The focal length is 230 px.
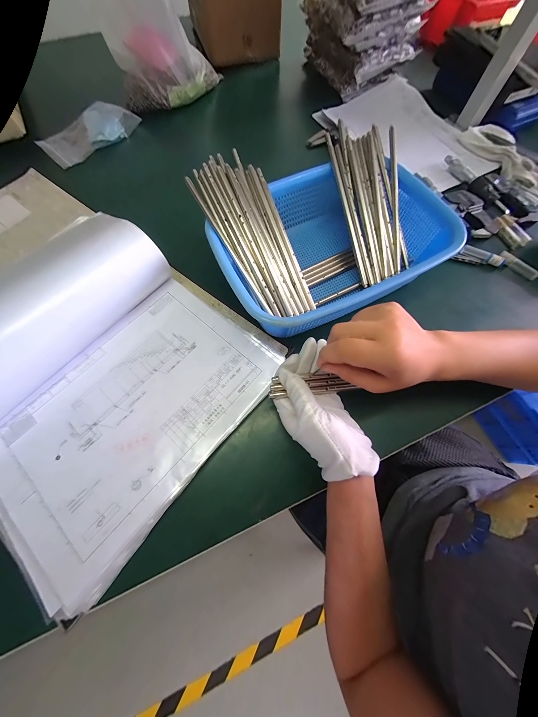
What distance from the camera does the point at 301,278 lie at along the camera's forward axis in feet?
1.010

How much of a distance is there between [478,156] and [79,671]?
1602mm

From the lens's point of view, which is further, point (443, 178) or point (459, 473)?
point (443, 178)

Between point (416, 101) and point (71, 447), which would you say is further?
point (416, 101)

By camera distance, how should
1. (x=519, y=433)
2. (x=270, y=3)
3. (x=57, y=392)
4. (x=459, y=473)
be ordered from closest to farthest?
(x=57, y=392) < (x=459, y=473) < (x=270, y=3) < (x=519, y=433)

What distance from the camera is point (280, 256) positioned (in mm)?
302

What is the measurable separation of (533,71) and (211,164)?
0.548 meters

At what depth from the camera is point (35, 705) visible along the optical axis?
2.029ft

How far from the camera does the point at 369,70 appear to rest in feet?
1.521

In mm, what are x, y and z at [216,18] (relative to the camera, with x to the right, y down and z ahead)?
(-108, -706, 485)

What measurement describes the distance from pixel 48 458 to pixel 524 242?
0.689 meters

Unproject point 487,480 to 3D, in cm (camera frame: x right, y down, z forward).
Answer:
(27.9, 15.7, 29.9)

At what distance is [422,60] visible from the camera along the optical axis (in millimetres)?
480

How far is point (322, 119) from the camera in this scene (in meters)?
0.469

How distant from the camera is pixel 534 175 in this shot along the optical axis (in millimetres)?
387

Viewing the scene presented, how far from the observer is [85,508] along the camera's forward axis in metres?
0.234

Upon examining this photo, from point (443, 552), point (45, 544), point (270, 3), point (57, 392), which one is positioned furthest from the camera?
point (270, 3)

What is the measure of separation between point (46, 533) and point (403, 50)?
947mm

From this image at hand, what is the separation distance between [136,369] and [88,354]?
0.226 feet

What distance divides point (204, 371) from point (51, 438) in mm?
182

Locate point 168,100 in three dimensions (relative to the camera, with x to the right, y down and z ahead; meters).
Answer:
(-0.206, -0.526, 0.477)

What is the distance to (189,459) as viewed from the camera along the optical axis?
253mm

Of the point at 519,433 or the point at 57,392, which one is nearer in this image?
the point at 57,392
